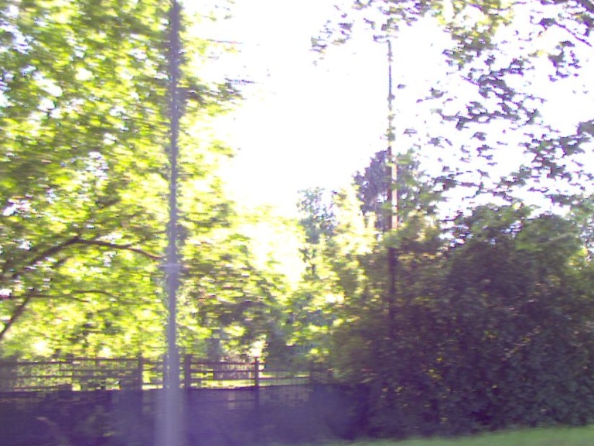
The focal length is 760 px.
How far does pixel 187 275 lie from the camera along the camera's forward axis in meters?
14.6

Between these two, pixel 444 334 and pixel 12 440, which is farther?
pixel 444 334

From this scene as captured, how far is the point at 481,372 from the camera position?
17.3m

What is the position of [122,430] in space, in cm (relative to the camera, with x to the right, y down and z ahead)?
(-330, 375, 1388)

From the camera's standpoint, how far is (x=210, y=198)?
40.9ft

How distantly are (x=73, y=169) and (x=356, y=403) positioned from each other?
8.62m

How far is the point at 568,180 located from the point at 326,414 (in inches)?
268

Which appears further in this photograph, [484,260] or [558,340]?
[558,340]

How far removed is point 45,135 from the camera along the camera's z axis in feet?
39.4

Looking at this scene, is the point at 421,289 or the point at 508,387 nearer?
the point at 421,289

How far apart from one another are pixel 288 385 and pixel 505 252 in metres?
5.26

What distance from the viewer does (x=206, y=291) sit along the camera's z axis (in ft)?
40.9

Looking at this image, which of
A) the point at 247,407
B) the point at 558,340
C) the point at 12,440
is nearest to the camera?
the point at 12,440

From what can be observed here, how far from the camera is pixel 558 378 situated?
1847 centimetres

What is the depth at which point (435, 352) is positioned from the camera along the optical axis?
17.2m

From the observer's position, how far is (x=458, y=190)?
14.0 m

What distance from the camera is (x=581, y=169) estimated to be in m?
16.2

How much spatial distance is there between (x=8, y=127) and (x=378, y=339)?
335 inches

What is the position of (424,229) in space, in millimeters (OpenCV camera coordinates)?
(2812, 164, 17339)

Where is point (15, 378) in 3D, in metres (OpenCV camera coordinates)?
(-5.08, 2.67, 13.26)

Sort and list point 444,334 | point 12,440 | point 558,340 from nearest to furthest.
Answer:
1. point 12,440
2. point 444,334
3. point 558,340

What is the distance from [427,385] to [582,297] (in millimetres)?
4062

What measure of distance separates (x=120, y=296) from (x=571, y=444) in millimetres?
10434
